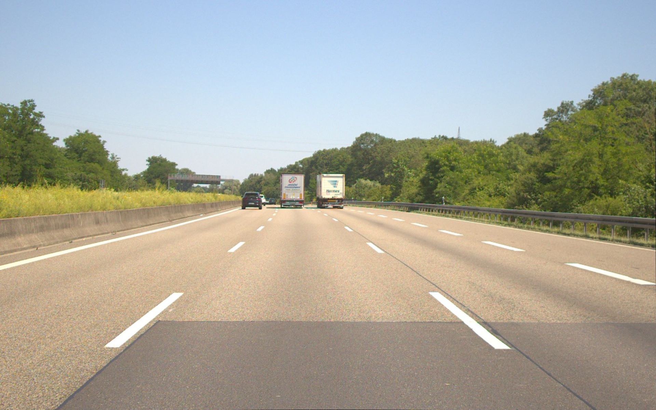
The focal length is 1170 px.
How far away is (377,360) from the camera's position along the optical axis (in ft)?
34.5

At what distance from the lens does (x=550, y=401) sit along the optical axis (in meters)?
8.61

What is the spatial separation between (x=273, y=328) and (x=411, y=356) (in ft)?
8.15

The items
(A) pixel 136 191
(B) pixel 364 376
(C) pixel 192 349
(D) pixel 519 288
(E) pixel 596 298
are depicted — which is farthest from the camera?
(A) pixel 136 191

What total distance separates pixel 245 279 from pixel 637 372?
10600mm

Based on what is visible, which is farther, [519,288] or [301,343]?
[519,288]

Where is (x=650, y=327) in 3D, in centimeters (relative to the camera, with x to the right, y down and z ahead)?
(376, 146, 1355)

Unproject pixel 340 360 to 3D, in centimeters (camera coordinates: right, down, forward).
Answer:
(13, 142, 1045)

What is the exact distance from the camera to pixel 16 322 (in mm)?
13482

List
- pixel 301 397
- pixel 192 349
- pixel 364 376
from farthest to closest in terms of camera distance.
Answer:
pixel 192 349 > pixel 364 376 > pixel 301 397

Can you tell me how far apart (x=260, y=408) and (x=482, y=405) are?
1605mm

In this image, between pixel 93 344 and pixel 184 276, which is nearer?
pixel 93 344

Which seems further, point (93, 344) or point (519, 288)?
point (519, 288)

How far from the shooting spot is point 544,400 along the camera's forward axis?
28.1 feet

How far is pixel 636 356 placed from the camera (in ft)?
36.0

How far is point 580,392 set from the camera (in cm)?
887

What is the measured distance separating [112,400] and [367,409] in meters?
1.86

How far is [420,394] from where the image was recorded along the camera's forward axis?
346 inches

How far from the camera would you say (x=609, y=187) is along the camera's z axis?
5620 cm

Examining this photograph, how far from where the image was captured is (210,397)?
8.55 meters

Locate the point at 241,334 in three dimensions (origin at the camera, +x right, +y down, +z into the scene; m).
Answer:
(-0.89, 1.40, 12.31)

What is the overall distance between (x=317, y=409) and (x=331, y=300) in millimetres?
8075

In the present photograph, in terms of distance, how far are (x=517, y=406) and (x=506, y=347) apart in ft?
10.1
